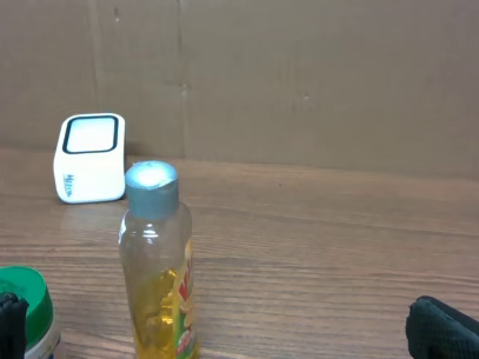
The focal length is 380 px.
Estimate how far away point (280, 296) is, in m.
0.360
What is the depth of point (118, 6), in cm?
57.4
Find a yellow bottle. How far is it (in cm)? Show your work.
Location: (157, 227)
Opposite edges: (125, 276), (191, 273)
Span in pixels = sqrt((191 - 125)^2 + (276 - 273)^2) = 66 px
Physical span: about 4.1 cm
Depth = focal length * physical span / span in pixels = 380 * 4.1 / 66 = 23.6 cm
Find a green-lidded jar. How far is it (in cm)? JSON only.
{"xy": [19, 280], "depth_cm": 25.3}
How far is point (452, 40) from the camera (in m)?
0.517
